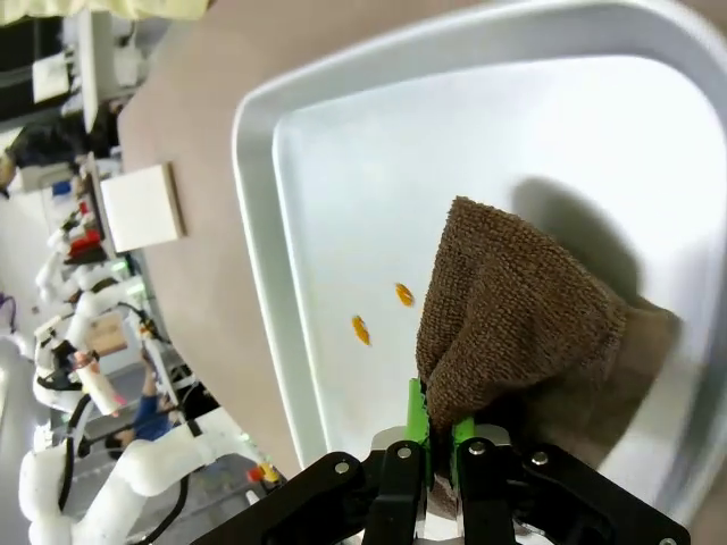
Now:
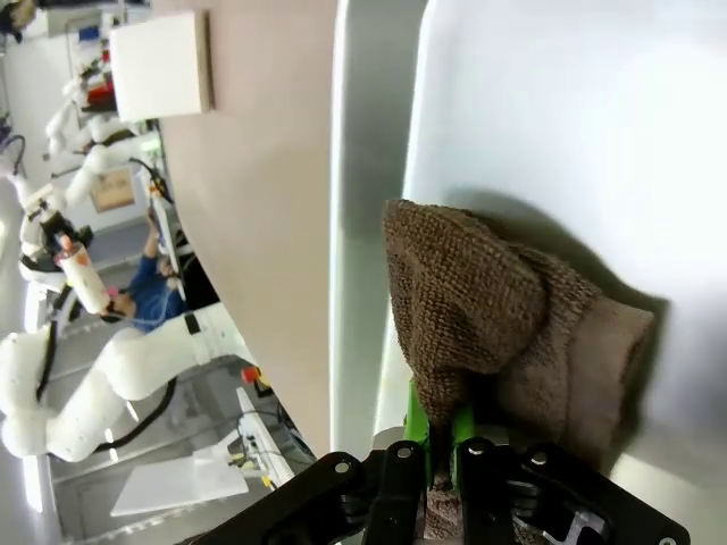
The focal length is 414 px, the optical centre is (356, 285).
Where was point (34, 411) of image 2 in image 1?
[58, 517]
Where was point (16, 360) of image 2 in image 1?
[39, 472]
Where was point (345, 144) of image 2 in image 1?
[247, 224]
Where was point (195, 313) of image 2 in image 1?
[197, 420]
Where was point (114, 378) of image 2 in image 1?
[131, 477]
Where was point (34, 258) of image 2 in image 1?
[49, 378]
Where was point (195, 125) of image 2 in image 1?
[174, 249]
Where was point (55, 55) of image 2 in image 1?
[31, 210]
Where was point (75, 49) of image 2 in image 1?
[50, 204]
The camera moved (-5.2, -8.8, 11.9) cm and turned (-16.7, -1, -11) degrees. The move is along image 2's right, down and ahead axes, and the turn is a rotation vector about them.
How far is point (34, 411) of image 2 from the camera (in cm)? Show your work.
Match in image 1: (58, 517)
Lens distortion: too large to triangulate
Depth: about 68.8 cm
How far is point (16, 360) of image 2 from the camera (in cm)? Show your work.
Match in image 1: (39, 472)
Lens distortion: too large to triangulate
Depth: about 67.7 cm
